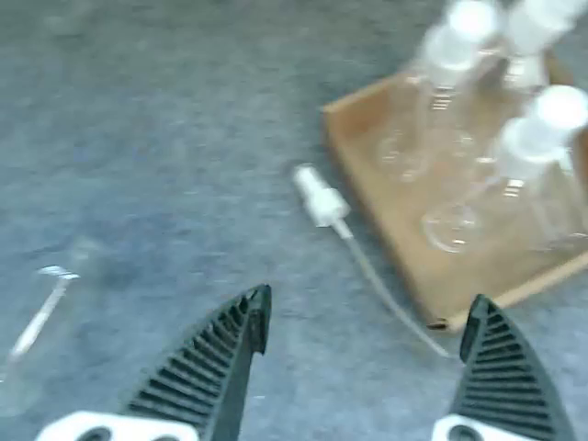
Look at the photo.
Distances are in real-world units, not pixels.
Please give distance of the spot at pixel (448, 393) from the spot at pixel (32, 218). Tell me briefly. Somewhere around 11.9 inches.
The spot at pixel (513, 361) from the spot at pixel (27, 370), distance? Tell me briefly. That's roughly 11.4 inches.
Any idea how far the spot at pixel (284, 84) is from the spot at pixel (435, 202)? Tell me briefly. Straight line: 5.7 inches.
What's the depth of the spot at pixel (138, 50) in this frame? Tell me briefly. 13.4 inches from the camera.
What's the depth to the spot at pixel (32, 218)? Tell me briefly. Approximately 11.7 inches.
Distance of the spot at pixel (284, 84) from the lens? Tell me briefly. About 12.7 inches.
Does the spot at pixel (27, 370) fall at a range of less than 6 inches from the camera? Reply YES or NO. NO.
